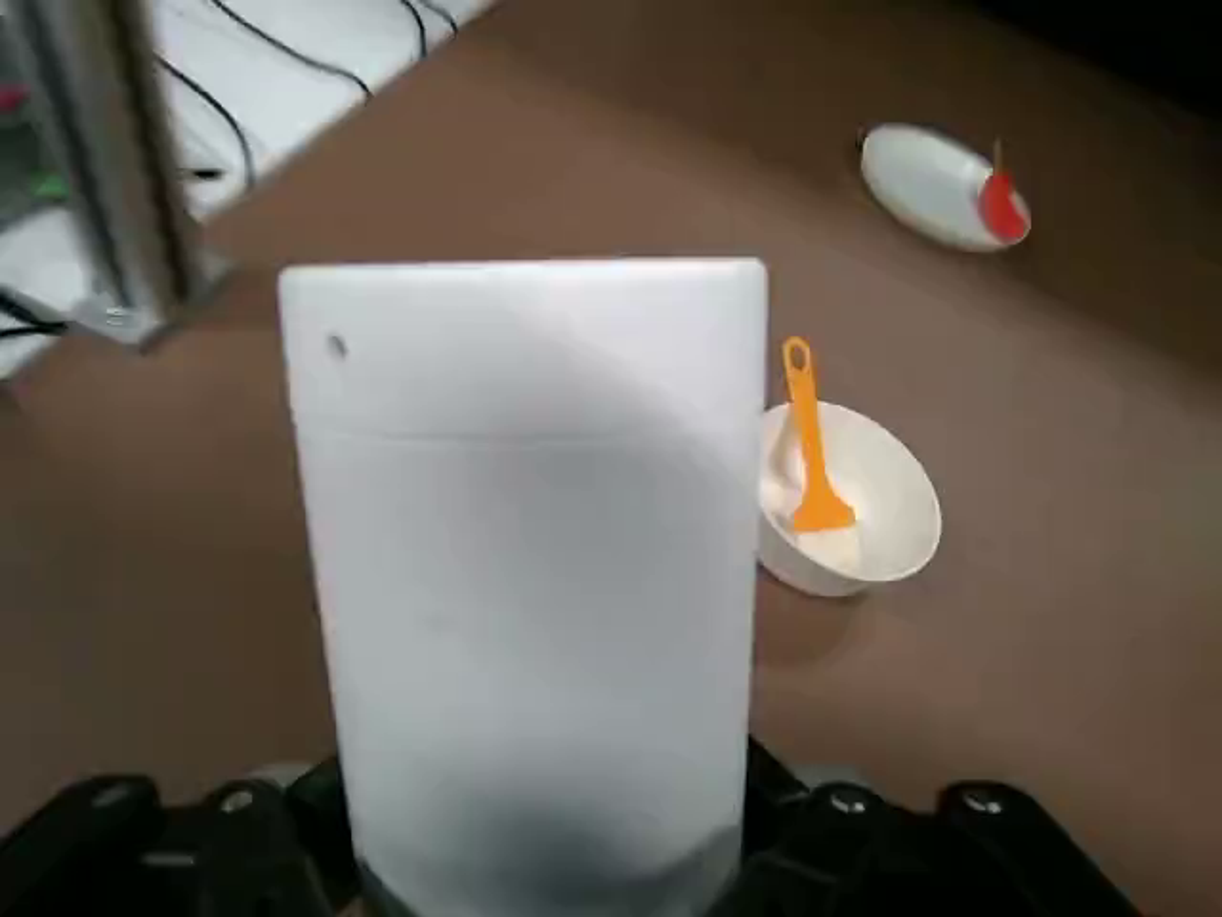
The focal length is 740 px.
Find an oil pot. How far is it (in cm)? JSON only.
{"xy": [526, 572], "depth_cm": 7.4}
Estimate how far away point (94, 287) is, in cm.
39.3
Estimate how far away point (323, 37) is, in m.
0.616
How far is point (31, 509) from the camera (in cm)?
32.9
